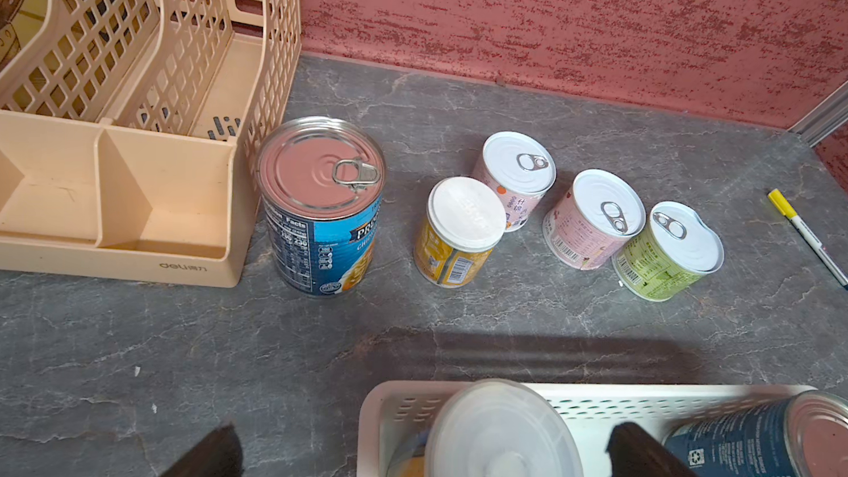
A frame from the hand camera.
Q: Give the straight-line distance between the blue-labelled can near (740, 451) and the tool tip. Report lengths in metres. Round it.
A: Approximately 0.26 metres.
